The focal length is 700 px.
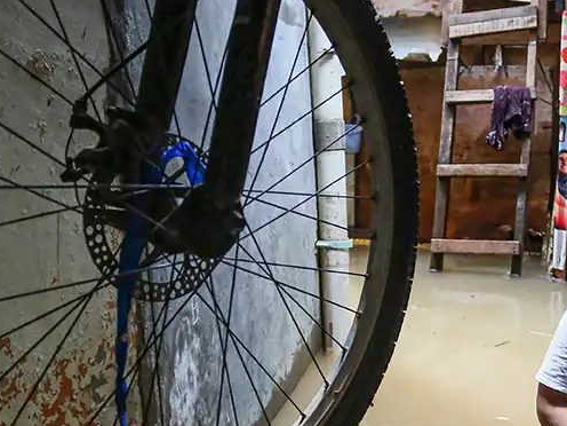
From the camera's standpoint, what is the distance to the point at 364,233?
4.11 ft

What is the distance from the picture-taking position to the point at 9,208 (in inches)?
38.6

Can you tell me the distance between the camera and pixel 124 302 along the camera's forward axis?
0.98 metres

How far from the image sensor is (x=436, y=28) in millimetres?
5104

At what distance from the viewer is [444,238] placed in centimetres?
442

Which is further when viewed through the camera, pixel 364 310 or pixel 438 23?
pixel 438 23

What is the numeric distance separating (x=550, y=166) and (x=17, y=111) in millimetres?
4244

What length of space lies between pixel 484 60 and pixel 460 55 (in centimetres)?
29

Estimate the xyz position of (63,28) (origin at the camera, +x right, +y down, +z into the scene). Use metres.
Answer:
(-0.28, -0.24, 0.98)

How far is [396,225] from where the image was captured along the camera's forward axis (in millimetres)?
922

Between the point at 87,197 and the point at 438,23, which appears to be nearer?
the point at 87,197

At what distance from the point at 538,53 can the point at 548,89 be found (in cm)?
25

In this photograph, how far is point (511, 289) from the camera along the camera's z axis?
3744 mm

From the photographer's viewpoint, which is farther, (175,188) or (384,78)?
(384,78)

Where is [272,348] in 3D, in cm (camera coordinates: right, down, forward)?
(-3, 39, 198)

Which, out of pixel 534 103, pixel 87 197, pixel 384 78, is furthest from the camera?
pixel 534 103

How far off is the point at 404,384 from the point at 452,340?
598 millimetres

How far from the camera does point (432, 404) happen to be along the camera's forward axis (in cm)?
208

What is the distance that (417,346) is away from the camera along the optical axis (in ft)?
8.86

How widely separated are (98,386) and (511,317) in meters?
2.43

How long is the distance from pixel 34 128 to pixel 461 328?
2.33 meters

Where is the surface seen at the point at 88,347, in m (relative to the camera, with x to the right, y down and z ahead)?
(-0.30, 0.21, 1.11)

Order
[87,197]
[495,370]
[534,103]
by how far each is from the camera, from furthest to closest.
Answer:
[534,103] > [495,370] > [87,197]
